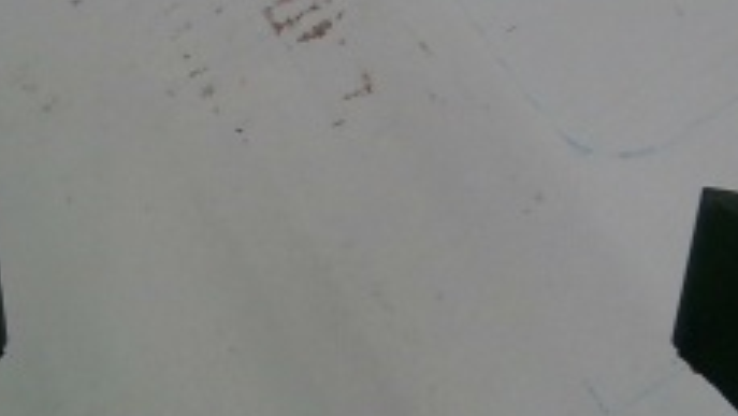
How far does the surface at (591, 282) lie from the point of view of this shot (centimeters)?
28.6 centimeters.

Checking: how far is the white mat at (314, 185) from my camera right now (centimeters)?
28.5 centimeters.

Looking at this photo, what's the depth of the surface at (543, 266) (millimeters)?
286 millimeters.

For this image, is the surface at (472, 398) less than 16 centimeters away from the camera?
No.

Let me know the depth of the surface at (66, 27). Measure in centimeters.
29.3 centimeters.

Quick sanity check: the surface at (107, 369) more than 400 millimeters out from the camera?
No.

